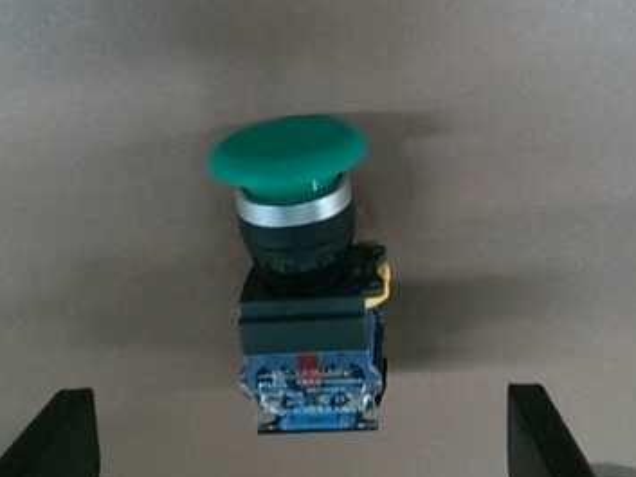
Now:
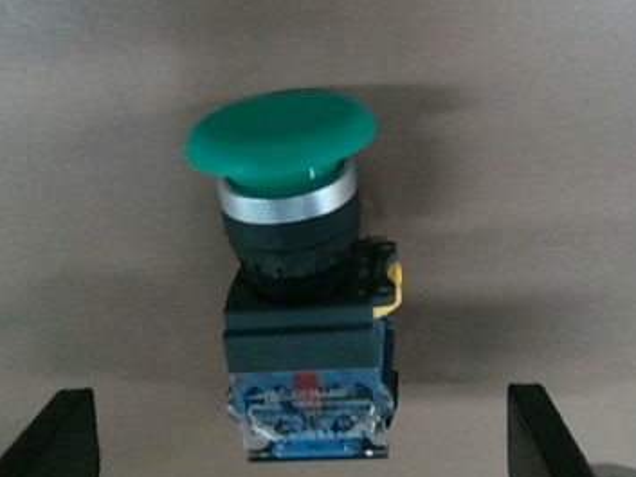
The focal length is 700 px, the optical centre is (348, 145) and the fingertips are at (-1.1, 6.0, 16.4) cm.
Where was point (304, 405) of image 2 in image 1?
[306, 383]
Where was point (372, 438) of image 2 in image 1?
[363, 413]
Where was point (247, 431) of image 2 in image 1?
[257, 406]
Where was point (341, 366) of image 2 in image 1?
[338, 348]
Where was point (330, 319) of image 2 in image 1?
[329, 308]
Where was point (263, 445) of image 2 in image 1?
[271, 419]
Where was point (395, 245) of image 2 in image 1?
[385, 248]
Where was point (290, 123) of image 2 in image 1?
[297, 143]
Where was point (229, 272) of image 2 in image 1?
[244, 268]
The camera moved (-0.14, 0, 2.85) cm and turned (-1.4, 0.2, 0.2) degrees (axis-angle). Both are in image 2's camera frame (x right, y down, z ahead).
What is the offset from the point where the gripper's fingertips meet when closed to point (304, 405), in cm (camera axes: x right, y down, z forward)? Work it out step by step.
In image 1: (306, 383)
Lens distortion: small
Without the rotation = (306, 383) rotated by (1.4, -0.2, -0.2) degrees = (305, 364)
Disparity in y = 364 - 405 = -41 px
Pixels from centre = 364 - 145 = 219 px
Depth = (focal length * move down - pixels from centre * move ahead) / disparity = (700 * 0 - 219 * 2.85) / (-41) = (0 - 624.15) / (-41) = -624.15 / (-41) = 15.2 cm
Right of the camera = (x - centre x) * depth / focal length = (304 - 348) * 15.2 / 700 = -1.0 cm
Down from the camera = (y - centre y) * depth / focal length = (405 - 145) * 15.2 / 700 = 5.6 cm
Offset = (right, down, depth) - fingertips = (-1.0, 5.6, 15.2) - (-1.1, 6.0, 16.4) = (0.1, -0.4, -1.2) cm
If I closed now, would that point be between the fingertips? yes
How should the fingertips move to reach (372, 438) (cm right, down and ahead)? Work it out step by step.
In image 1: (363, 413)
Lens distortion: small
Without the rotation = (363, 413) rotated by (1.4, -0.2, -0.2) degrees = (361, 393)
Disparity in y = 393 - 438 = -45 px
Pixels from centre = 393 - 145 = 248 px
Depth = (focal length * move down - pixels from centre * move ahead) / disparity = (700 * 0 - 248 * 2.85) / (-45) = (0 - 706.8) / (-45) = -706.8 / (-45) = 15.7 cm
Right of the camera = (x - centre x) * depth / focal length = (372 - 348) * 15.7 / 700 = 0.5 cm
Down from the camera = (y - centre y) * depth / focal length = (438 - 145) * 15.7 / 700 = 6.6 cm
Offset = (right, down, depth) - fingertips = (0.5, 6.6, 15.7) - (-1.1, 6.0, 16.4) = (1.6, 0.6, -0.7) cm
If I closed now, would that point be between the fingertips? yes
